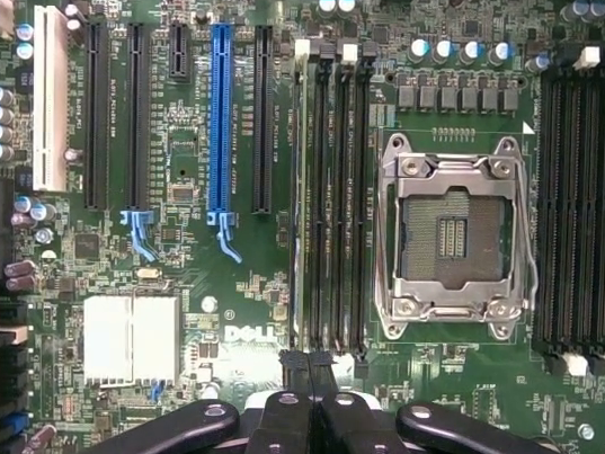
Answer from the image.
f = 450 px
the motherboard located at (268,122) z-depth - 21.6 cm
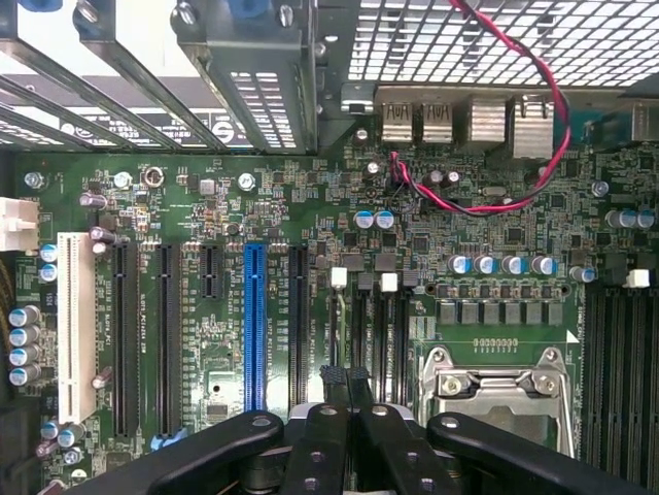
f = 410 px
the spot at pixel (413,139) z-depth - 18.8 cm
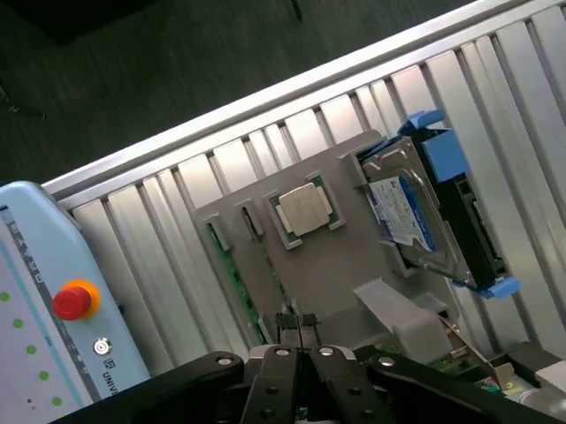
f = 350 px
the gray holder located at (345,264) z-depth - 35.4 cm
